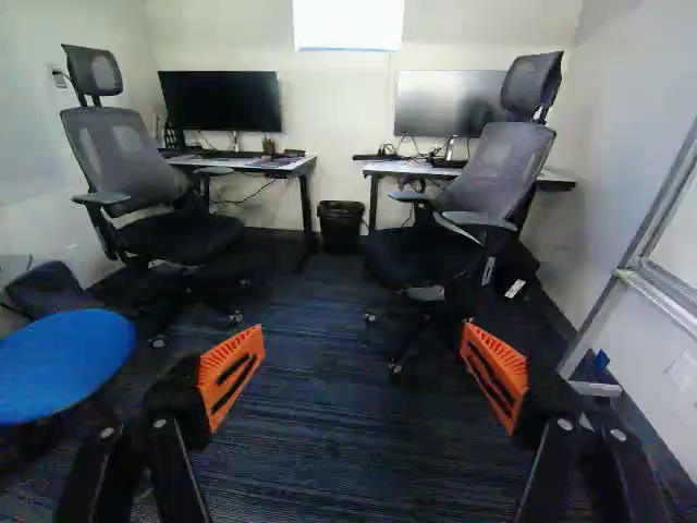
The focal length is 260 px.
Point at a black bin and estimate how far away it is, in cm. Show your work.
Pixel: (340, 227)
Edges: (340, 201), (340, 254)
Span in pixels = 254 - 201 = 53 px
Actual span: about 44.2 cm
Depth = focal length * actual span / span in pixels = 260 * 44.2 / 53 = 216.8 cm
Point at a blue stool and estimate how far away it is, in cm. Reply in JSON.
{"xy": [65, 365], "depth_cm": 55.6}
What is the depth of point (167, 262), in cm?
115.1
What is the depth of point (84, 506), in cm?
6.9
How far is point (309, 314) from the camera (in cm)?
154.4
